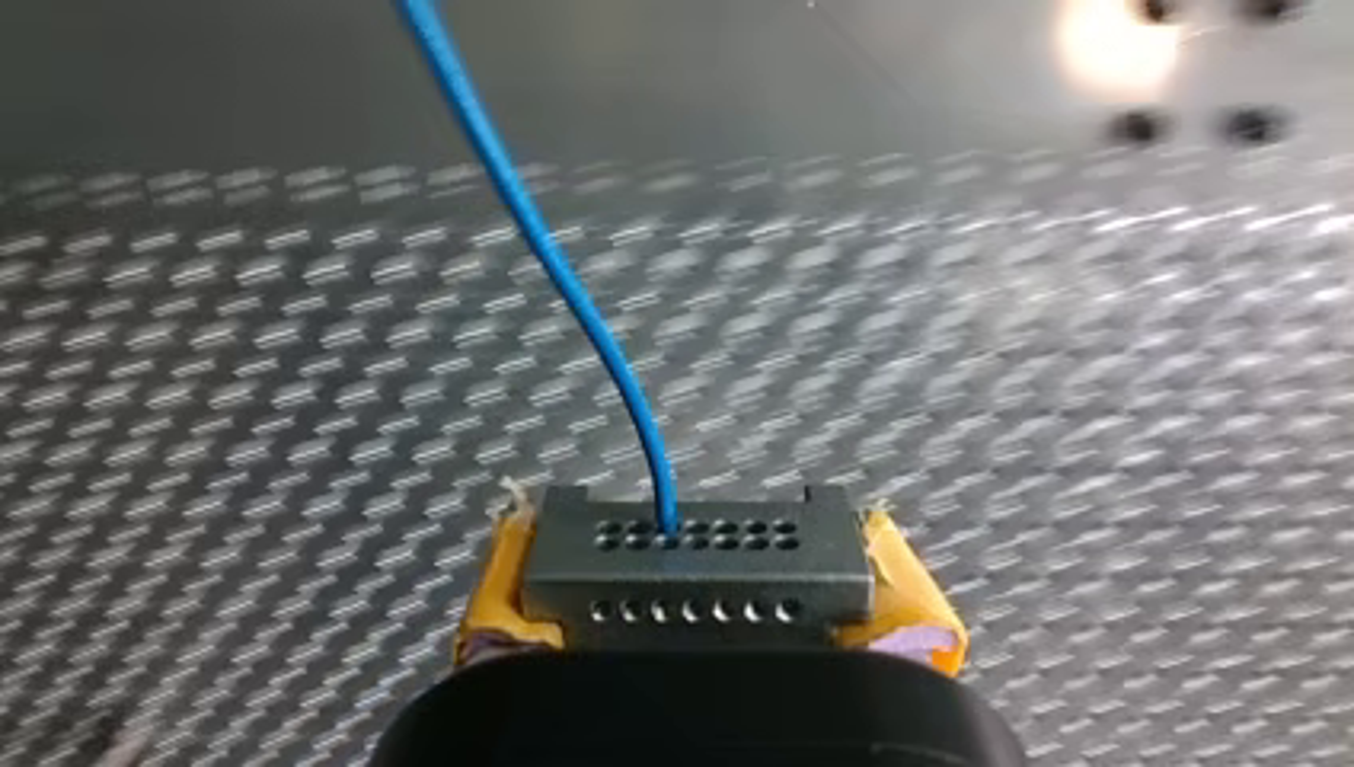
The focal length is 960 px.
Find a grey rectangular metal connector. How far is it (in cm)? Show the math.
Position in the image: (758, 580)
Edge pixels: (528, 567), (867, 567)
Span in pixels = 867 − 528 = 339 px
Physical span ≈ 4.0 cm
Depth = focal length × physical span / span in pixels = 960 × 4.0 / 339 = 11.3 cm
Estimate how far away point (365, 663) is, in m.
0.341
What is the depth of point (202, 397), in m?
0.299
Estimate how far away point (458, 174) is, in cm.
26.8
